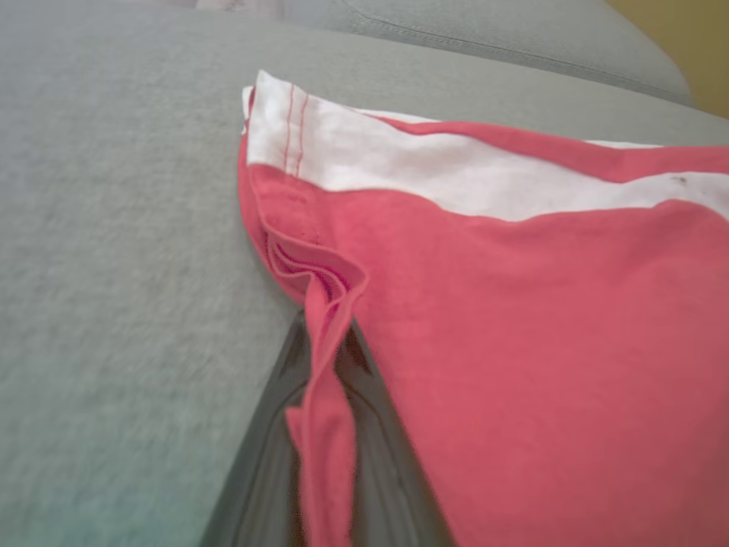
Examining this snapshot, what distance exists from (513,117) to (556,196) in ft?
0.267

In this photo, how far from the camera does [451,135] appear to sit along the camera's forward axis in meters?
0.163

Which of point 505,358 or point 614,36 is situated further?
point 614,36

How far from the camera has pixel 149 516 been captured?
66mm

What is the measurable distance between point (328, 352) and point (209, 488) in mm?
38

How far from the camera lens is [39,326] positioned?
80mm

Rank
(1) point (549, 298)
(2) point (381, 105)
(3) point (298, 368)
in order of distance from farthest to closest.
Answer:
(2) point (381, 105), (1) point (549, 298), (3) point (298, 368)

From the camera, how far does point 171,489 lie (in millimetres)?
70

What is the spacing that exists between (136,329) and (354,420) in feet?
0.192

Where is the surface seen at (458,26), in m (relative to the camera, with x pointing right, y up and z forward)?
(0.105, 0.278, 0.435)

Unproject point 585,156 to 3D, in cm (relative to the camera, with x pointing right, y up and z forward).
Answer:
(10.0, 5.3, 18.0)

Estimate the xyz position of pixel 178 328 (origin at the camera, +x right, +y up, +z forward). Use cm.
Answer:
(-4.7, -1.4, 8.9)

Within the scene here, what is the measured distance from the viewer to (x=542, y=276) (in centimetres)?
13.1

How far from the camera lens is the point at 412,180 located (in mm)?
146

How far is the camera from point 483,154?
6.50 inches

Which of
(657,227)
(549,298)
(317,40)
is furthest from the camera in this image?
(317,40)

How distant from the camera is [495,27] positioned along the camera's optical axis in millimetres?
451

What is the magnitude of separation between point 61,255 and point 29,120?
0.219 ft

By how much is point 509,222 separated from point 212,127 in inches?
4.65

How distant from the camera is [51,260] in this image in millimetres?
90

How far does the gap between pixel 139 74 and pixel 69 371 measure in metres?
0.134

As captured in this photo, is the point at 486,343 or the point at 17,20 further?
the point at 17,20

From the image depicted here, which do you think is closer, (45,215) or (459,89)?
(45,215)
